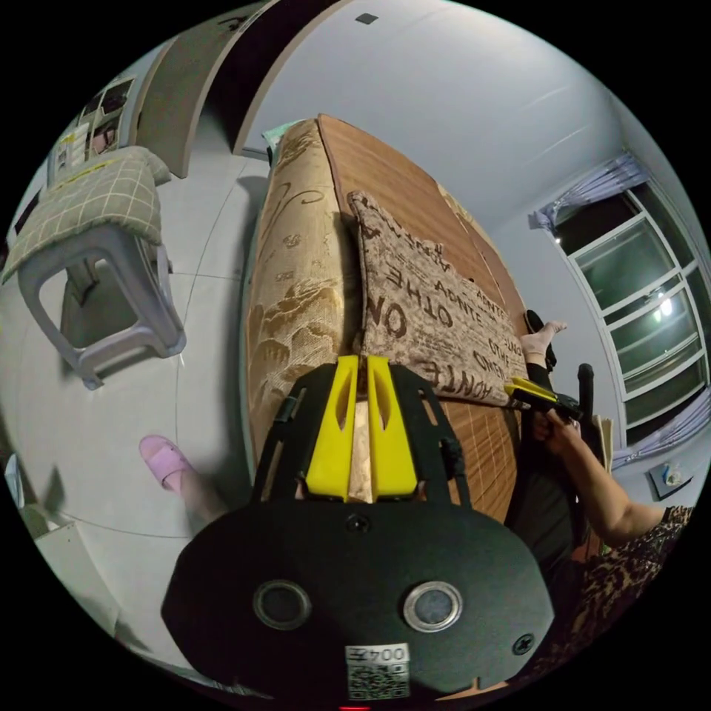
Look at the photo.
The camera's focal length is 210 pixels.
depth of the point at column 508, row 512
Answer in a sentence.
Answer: In camera coordinates, the point at column 508, row 512 has a depth of 14.3 inches.
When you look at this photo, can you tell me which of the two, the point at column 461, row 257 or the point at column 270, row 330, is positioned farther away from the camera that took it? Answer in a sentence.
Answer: Looking at the point at column 461, row 257 and the point at column 270, row 330, the one further back is the point at column 461, row 257.
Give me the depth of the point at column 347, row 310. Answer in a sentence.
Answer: The camera sees the point at column 347, row 310 at a depth of 9.6 inches.
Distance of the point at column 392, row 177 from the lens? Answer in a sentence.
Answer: The image puts the point at column 392, row 177 at a depth of 22.9 inches.
